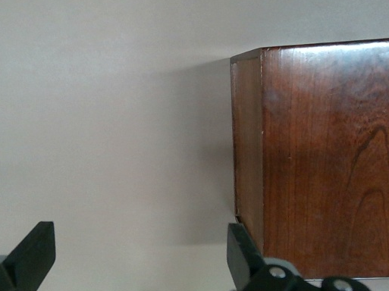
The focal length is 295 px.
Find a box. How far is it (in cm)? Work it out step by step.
Pixel: (324, 162)
Endpoints: (314, 45), (319, 277)
Span in pixels = √((319 - 314)² + (277 - 45)²) = 232 px
True span ≈ 33.7 cm
Depth = focal length · true span / span in pixels = 295 · 33.7 / 232 = 42.9 cm
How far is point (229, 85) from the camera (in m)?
0.602
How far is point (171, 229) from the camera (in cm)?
66.1
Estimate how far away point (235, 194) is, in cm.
63.1
